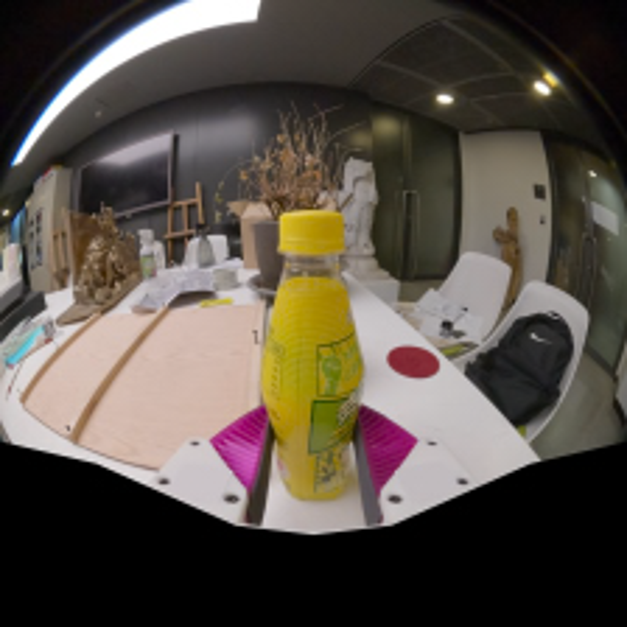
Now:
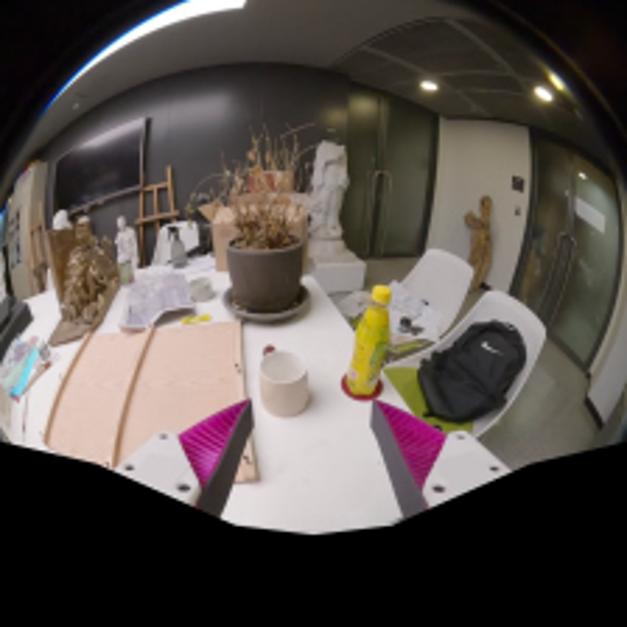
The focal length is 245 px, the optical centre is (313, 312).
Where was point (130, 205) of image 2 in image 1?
[158, 220]
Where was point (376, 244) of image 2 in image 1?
[408, 266]
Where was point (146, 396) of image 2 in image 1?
[140, 366]
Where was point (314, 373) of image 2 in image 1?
hidden
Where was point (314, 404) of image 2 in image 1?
hidden
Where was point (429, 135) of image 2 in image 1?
[452, 153]
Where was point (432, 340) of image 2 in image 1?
[476, 342]
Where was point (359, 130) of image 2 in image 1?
[384, 149]
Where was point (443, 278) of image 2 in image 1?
[481, 281]
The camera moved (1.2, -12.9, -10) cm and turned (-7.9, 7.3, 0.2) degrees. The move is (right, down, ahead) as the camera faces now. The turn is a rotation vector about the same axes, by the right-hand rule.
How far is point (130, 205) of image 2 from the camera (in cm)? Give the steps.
In image 1: (158, 220)
Lens distortion: too large to triangulate
Depth ~ 189.5 cm
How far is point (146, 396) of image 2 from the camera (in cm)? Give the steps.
In image 1: (140, 366)
Lens distortion: too large to triangulate
Depth ~ 41.2 cm
